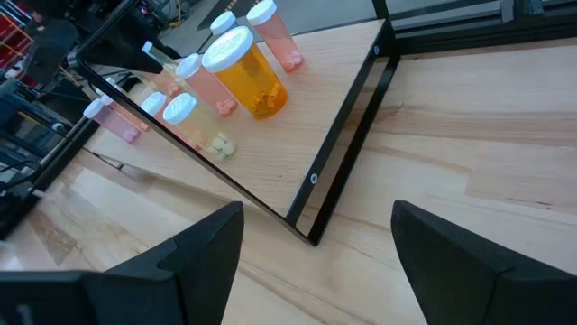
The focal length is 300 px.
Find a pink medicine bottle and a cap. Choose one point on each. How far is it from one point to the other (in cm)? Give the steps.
Pink medicine bottle: pixel (263, 17), depth ≈ 22.0 cm
Cap: pixel (229, 48), depth ≈ 19.7 cm
Difference in the image plane ≈ 3.8 cm
Depth difference = 22.0 − 19.7 = 2.3 cm
Total distance = √(difference in the image plane² + depth difference²) = √(3.8² + 2.3²) = 4.4 cm
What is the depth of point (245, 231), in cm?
26.5
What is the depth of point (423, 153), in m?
0.215
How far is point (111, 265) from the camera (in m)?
0.306
